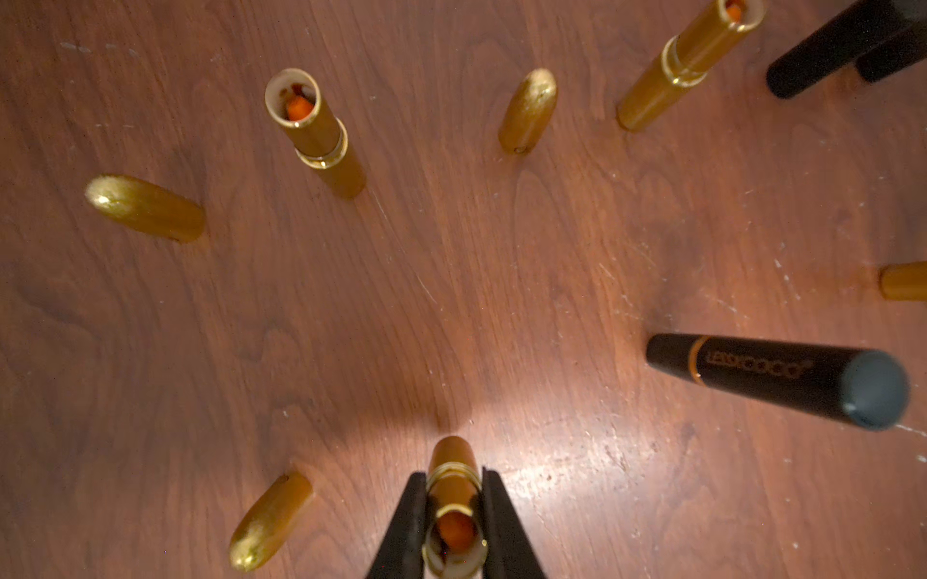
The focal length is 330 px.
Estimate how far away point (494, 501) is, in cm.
7.7
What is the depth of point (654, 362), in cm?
15.5
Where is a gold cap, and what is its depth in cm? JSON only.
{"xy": [133, 201], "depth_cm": 12.1}
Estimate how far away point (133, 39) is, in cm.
15.2
